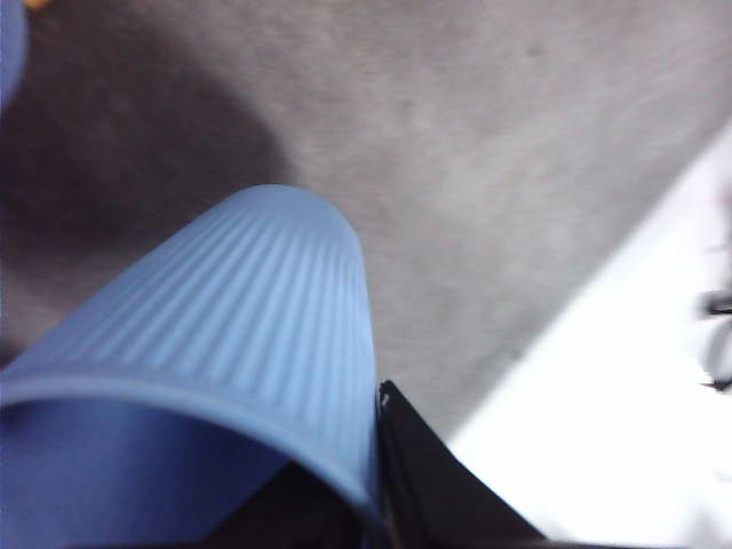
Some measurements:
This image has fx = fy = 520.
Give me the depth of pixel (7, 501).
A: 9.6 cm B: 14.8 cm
A
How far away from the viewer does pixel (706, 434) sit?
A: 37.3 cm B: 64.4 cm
A
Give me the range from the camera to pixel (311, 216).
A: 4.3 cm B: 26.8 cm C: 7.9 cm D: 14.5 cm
D
